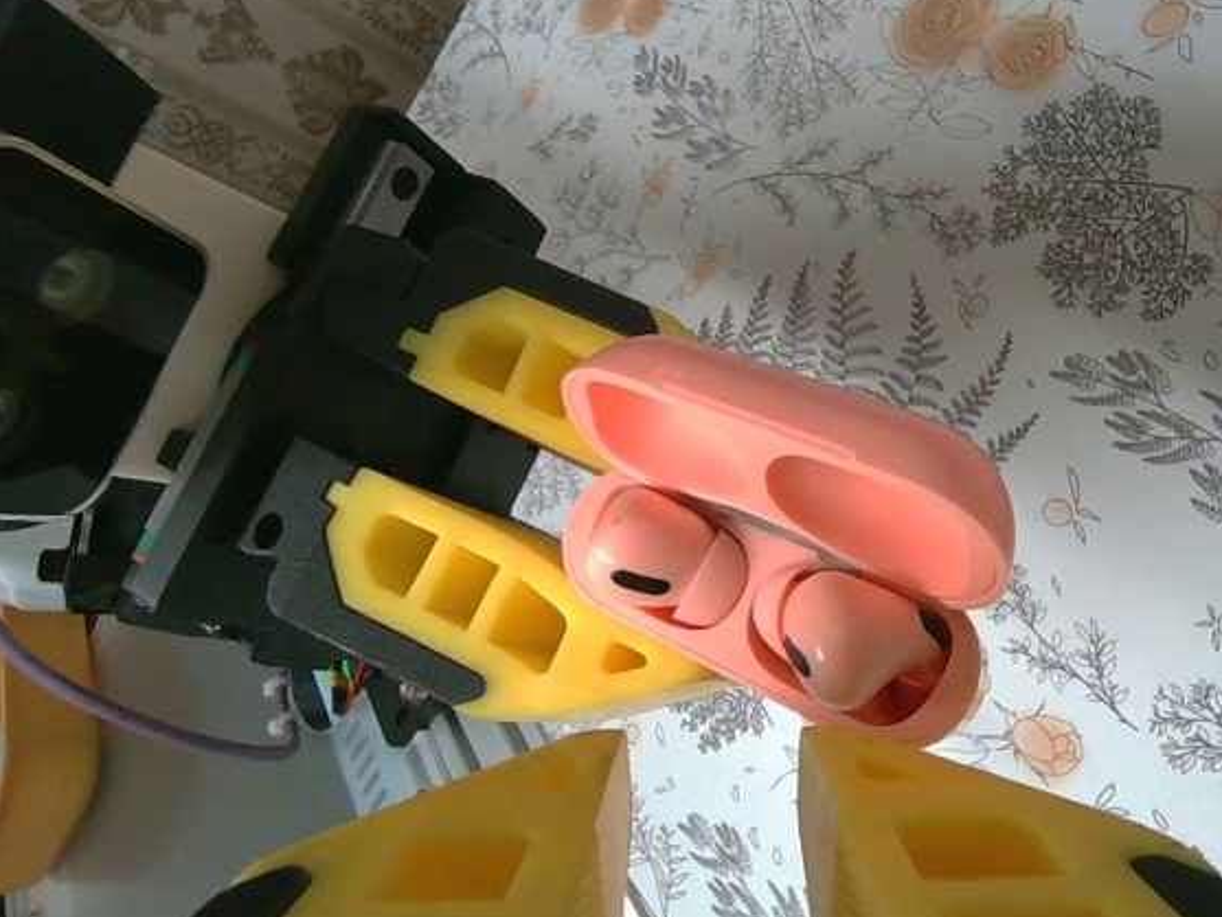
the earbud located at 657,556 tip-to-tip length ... 21 mm
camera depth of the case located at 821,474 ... 98 mm
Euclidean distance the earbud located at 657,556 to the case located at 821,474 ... 24 mm
